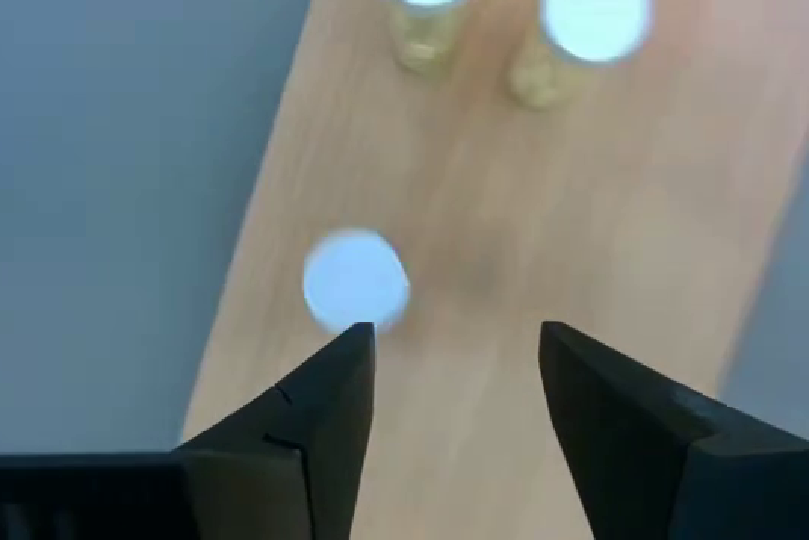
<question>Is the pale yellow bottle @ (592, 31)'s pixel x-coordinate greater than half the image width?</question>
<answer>Yes</answer>
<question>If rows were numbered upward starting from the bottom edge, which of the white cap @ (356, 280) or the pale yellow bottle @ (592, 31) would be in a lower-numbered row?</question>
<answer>The white cap</answer>
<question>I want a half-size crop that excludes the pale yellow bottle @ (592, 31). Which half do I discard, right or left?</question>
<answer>Right</answer>
